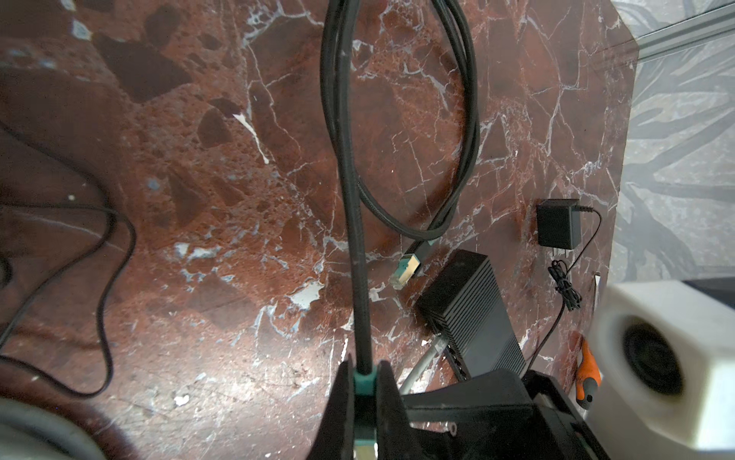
### Of the two, point (250, 307) and the switch at (469, 314), which one is farther back?
switch at (469, 314)

### Quick one: point (620, 316) or point (150, 265), which is farther out from the camera?
point (150, 265)

### What is the depth value of point (108, 171), in millimeters? Just the number.
110

### Which object has the greater depth, point (613, 120) or point (503, 250)?
point (613, 120)

### What's the distance to point (84, 172) from the camera position, in millimeters? Just the number.
106

### how far is it the switch at (469, 314) to point (620, 316)
Give it in millimeters. Just the number.
127

### Any idea how far point (84, 172) is from point (613, 120), in millimeters? Just the number.
612

